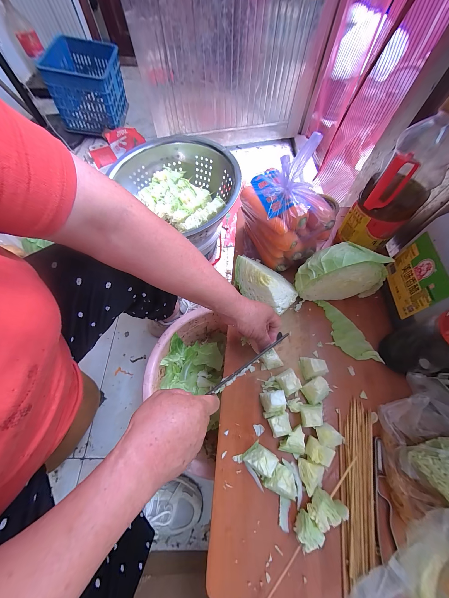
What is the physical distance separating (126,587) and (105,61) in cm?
186.8

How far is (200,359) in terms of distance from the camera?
1.879 ft

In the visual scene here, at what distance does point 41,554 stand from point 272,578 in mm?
306

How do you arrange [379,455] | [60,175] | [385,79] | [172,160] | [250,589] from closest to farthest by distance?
1. [60,175]
2. [250,589]
3. [379,455]
4. [172,160]
5. [385,79]

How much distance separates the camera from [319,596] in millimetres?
266

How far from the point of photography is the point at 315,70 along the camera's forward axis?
0.945 m

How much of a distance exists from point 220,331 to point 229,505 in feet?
1.334

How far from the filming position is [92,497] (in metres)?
0.163

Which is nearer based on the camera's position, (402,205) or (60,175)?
(60,175)

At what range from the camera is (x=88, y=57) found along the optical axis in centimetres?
104.1

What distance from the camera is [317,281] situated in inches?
14.88

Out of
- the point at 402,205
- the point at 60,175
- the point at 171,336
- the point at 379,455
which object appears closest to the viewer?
the point at 60,175

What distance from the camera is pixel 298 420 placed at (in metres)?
0.357

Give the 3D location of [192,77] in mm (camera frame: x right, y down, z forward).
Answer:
(-132, -910, 828)

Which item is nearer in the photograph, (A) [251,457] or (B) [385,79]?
(A) [251,457]

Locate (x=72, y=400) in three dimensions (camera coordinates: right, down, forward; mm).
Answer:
(-234, 157, 310)

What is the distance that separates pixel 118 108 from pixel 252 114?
0.730 meters

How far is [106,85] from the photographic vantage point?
97.8 cm

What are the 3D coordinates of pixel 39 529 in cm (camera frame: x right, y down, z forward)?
(-14.1, 17.6, 15.3)

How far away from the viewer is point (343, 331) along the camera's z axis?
421mm

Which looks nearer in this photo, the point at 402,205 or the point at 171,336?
the point at 402,205

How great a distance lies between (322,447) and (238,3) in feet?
4.063

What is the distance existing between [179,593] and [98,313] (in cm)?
52.3
